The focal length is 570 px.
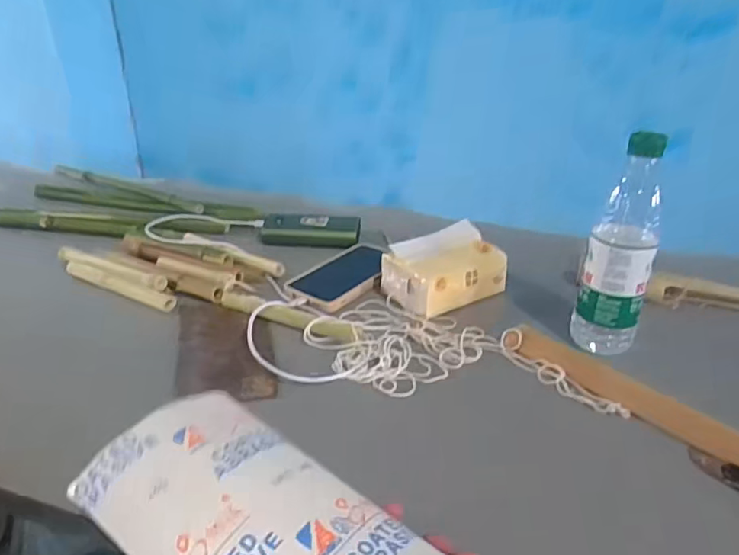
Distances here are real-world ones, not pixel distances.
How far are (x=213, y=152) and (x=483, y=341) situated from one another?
4.133 feet

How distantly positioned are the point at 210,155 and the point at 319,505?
1.496m

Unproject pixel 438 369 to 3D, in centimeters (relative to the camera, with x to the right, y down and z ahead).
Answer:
(7.0, 9.2, 56.7)

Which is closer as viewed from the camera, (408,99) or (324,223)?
(324,223)

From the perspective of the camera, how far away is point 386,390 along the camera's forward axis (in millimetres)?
545

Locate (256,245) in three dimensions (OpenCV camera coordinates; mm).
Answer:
(-168, -48, 842)

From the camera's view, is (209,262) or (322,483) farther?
(209,262)

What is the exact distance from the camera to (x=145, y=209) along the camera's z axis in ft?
3.069

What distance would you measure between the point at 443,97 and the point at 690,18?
1.628ft

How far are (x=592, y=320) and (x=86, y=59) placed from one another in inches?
61.27

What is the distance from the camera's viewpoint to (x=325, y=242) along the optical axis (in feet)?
2.700

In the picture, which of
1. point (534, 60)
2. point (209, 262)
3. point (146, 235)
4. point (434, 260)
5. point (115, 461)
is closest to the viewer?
point (115, 461)

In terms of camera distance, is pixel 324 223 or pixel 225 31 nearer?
pixel 324 223

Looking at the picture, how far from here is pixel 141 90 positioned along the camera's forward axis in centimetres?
162.2

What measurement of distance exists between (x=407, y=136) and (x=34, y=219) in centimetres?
81.2

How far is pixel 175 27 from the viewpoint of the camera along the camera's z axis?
151.5cm

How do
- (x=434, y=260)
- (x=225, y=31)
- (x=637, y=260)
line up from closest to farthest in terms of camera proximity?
(x=637, y=260) < (x=434, y=260) < (x=225, y=31)

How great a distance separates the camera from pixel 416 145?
4.409 feet

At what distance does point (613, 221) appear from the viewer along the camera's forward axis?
0.548 m

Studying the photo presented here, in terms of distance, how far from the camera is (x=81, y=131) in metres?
1.681

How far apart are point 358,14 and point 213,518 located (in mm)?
1238

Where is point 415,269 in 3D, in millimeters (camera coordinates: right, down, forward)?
(52, -9, 640)

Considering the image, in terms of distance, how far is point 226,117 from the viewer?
62.47 inches
